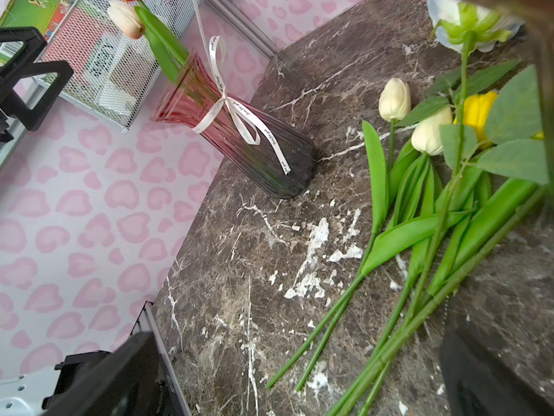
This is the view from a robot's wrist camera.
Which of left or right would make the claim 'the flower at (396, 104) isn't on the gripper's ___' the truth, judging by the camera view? left
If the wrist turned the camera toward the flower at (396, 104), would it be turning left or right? right
